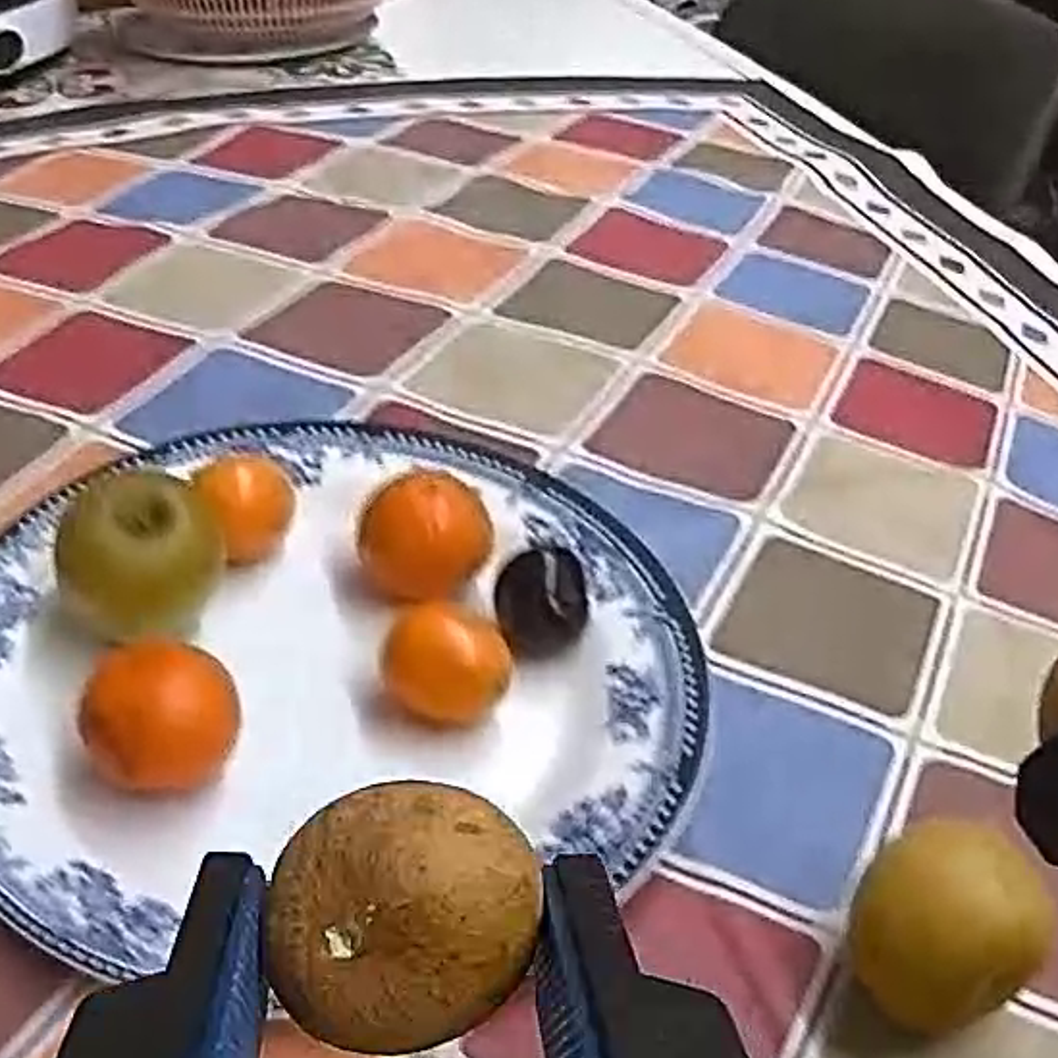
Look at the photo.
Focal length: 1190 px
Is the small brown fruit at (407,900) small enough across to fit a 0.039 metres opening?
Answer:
Yes.
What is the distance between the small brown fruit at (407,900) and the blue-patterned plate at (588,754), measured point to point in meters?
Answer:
0.203 metres.
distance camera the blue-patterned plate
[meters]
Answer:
0.301 metres.
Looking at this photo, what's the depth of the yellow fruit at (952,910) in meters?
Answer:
0.226 metres.
